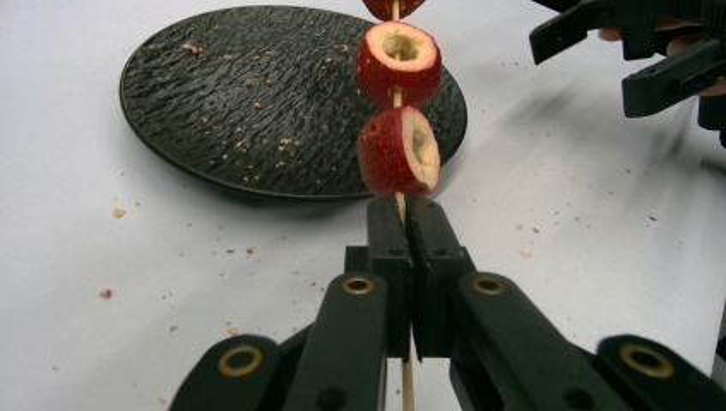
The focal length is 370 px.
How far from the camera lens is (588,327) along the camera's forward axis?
175 mm

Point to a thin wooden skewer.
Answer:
(396,98)

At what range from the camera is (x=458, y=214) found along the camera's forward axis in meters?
0.210

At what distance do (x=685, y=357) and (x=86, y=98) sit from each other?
1.151ft

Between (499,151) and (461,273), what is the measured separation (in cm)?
20.3

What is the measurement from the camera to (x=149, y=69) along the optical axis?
0.218 meters

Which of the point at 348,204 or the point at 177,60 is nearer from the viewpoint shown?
the point at 348,204

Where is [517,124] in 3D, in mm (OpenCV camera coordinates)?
(117, -62, 282)

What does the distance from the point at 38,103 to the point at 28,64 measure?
0.146ft

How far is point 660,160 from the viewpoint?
282mm

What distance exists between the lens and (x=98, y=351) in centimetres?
13.5

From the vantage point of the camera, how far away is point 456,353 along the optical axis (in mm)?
74

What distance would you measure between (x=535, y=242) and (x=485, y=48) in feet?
0.774

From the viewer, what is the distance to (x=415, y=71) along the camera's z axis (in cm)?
10.6

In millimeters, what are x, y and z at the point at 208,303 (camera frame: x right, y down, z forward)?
(-64, 41, 154)

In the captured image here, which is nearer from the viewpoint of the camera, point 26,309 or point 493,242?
point 26,309

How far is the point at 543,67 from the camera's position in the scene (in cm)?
35.5

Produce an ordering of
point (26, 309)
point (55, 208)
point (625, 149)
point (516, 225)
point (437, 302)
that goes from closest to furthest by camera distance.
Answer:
point (437, 302) < point (26, 309) < point (55, 208) < point (516, 225) < point (625, 149)
